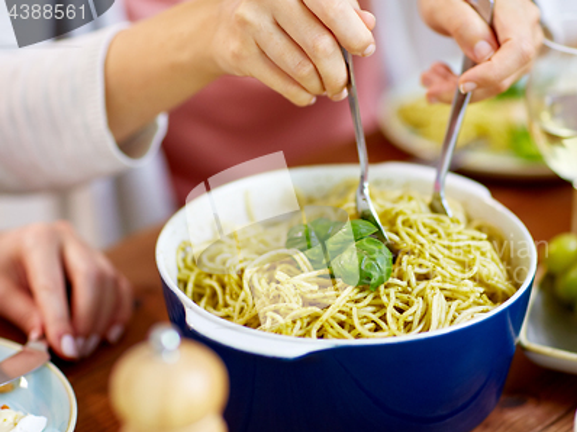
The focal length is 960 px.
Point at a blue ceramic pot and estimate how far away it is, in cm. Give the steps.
Pixel: (360, 373)
Edge pixels: (186, 335), (516, 335)
Size in pixels = 516 - 186 = 330 px
True size ≈ 18.8 cm
Depth = focal length * true size / size in pixels = 960 * 18.8 / 330 = 54.7 cm
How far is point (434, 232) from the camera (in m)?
0.642
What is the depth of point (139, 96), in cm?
76.7
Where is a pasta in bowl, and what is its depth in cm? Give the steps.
Pixel: (363, 328)
Edge pixels: (183, 331), (525, 305)
Size in pixels = sqrt((525 - 183)^2 + (331 - 305)^2) = 343 px
True size ≈ 20.2 cm
Depth = focal length * true size / size in pixels = 960 * 20.2 / 343 = 56.5 cm
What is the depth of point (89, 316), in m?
0.675
